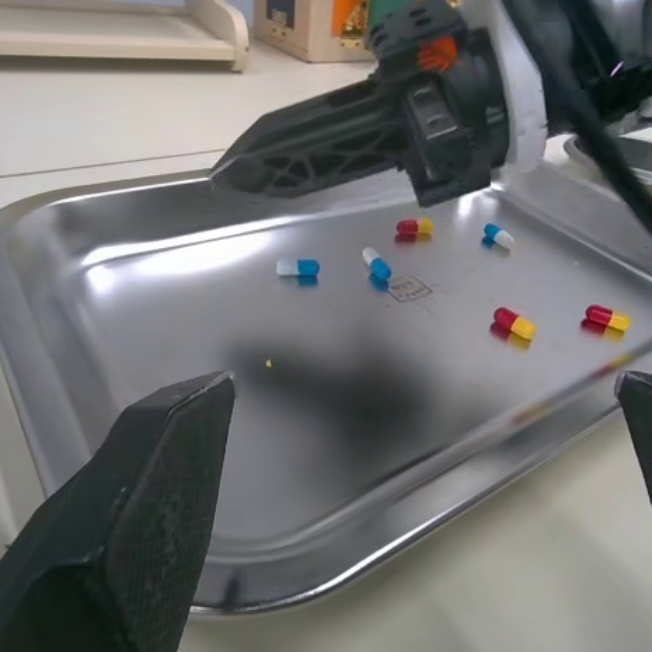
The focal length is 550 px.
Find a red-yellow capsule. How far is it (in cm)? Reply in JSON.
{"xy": [598, 314], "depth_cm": 24.4}
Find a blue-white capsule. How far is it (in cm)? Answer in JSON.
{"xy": [286, 267], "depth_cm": 24.7}
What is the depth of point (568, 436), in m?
0.16
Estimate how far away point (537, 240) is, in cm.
30.7
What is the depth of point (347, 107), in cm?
17.6
